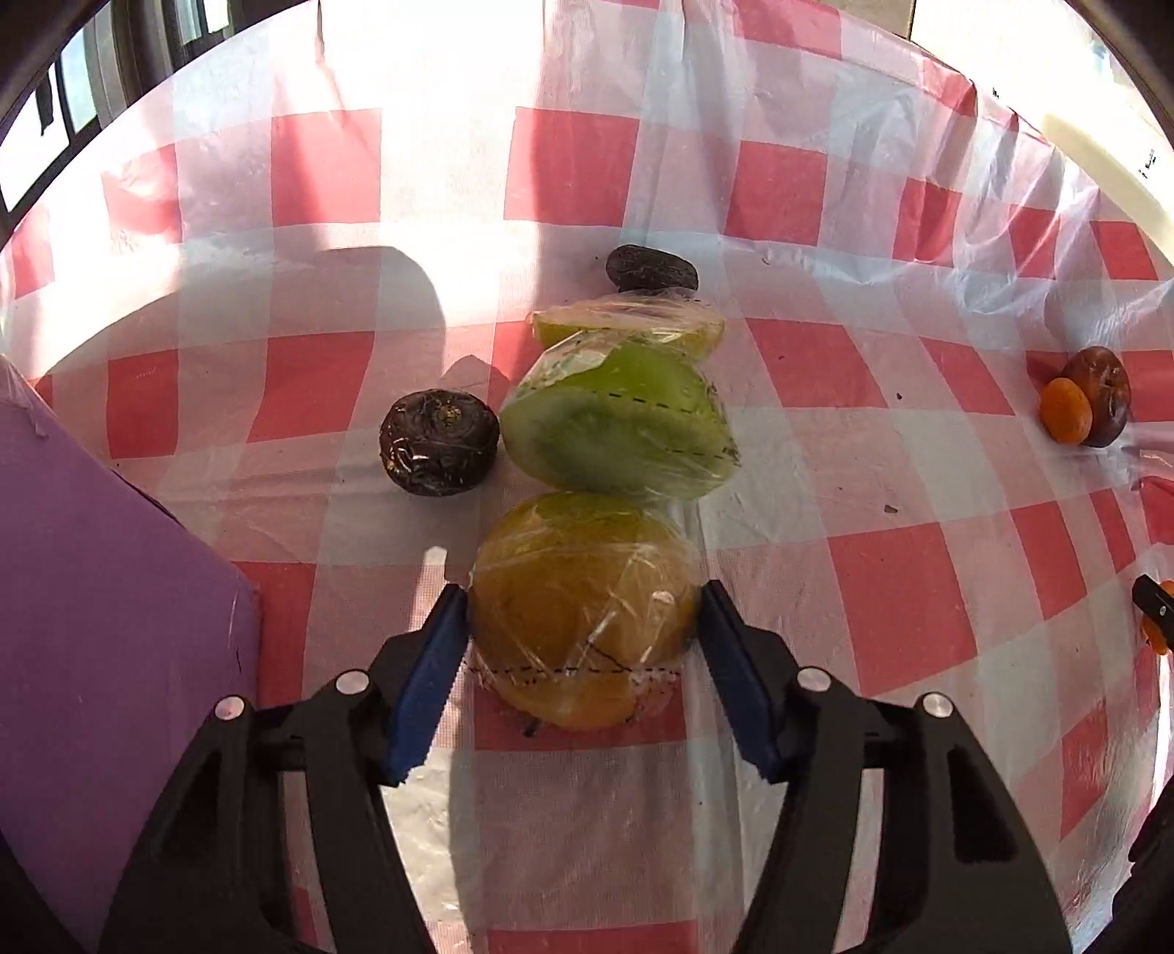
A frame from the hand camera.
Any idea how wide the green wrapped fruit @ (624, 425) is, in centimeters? A gripper closing on the green wrapped fruit @ (624, 425) needs an opening of about 5.2cm.
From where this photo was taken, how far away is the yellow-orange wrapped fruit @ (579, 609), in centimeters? Seen from the camera, the yellow-orange wrapped fruit @ (579, 609) lies at a depth of 9.3cm.
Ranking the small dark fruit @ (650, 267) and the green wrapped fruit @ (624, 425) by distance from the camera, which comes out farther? Between the small dark fruit @ (650, 267) and the green wrapped fruit @ (624, 425), the object deeper in the scene is the small dark fruit.
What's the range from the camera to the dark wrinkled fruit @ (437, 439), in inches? The camera sees the dark wrinkled fruit @ (437, 439) at a depth of 5.0in.
